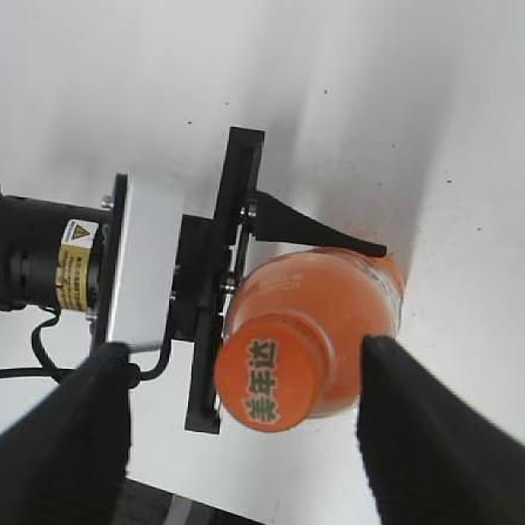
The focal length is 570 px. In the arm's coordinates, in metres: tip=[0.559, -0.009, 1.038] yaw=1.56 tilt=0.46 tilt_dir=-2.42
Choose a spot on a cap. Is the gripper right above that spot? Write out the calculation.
Cap: at (268, 377)
Where the gripper would land: (276, 351)
Gap right in the picture ≈ -0.002 m
Gap up in the picture ≈ -0.007 m
Picture right, in the arm's axes = (cos(yaw), sin(yaw)) = (cos(1.56), sin(1.56)) = (0.011, 1.000)
Picture up, in the arm's axes = (-sin(yaw), cos(yaw)) = (-1.000, 0.011)
Move = gap right * picture right + gap up * picture up = -0.002 * (0.011, 1.000) + (-0.007) * (-1.000, 0.011) = (0.007, -0.002) m
New position = tip + move = (0.559, -0.009) + (0.007, -0.002) = (0.566, -0.011) m
Distance to move = sqrt(0.007^2 + (-0.002)^2) = 0.007 m
Lined up (within 0.02 m)? 0.007 < 0.02, so yes
